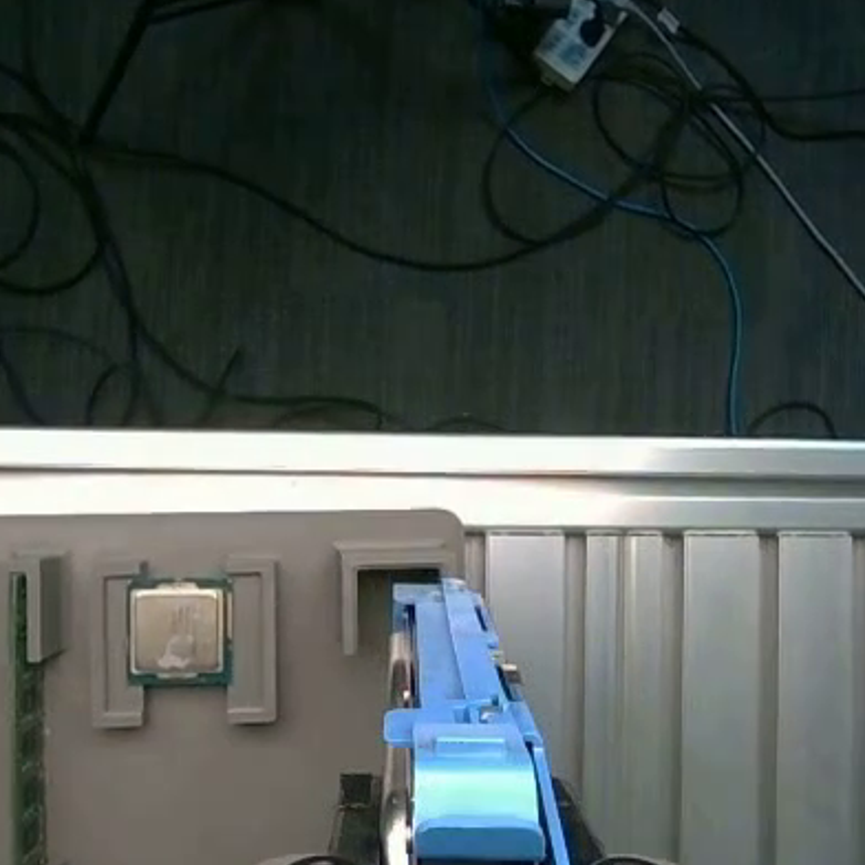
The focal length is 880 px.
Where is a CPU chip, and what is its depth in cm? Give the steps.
Position in the image: (177, 621)
Endpoints: (178, 581), (178, 682)
Size in pixels = 682 - 581 = 101 px
Actual size ≈ 3.6 cm
Depth = focal length * actual size / size in pixels = 880 * 3.6 / 101 = 31.4 cm
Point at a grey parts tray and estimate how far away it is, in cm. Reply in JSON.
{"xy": [65, 775], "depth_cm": 31.5}
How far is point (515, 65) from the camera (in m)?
1.184
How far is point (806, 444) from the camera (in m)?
0.350
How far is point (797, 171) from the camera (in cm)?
121.6
